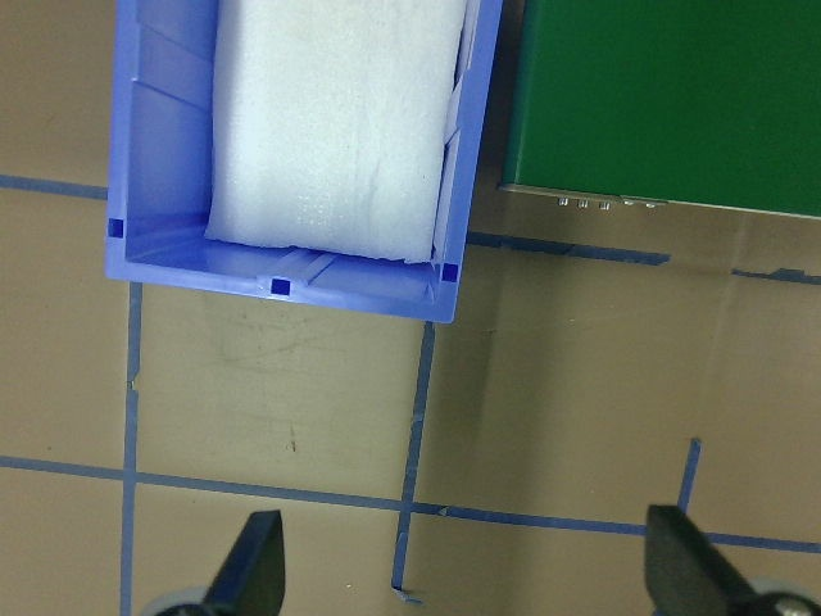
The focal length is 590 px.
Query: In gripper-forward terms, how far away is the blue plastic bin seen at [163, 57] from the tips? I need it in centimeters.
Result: Around 20.4 cm forward.
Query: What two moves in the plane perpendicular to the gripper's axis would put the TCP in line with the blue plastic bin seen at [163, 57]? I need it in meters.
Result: It's 0.158 m to the left and 0.184 m up.
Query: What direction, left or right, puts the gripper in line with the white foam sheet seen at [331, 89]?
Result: From what I can see, left.
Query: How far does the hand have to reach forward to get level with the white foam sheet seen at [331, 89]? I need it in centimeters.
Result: The white foam sheet seen at [331, 89]: 27.8 cm.
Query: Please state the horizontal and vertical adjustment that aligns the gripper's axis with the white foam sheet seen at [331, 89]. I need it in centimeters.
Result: To line the gripper up with the white foam sheet seen at [331, 89] in its own frame, it should move 7.1 cm to the left and 18.5 cm up.
